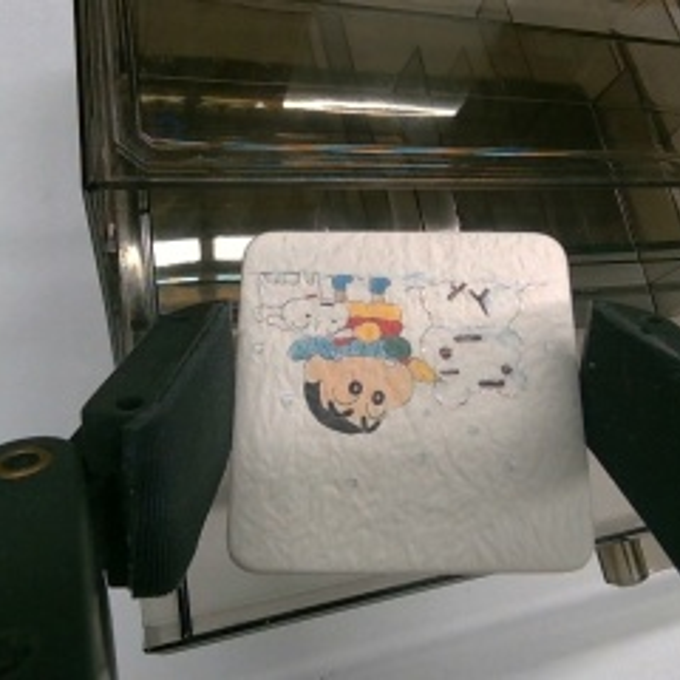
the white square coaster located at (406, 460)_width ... 5 cm
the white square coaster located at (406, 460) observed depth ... 9 cm
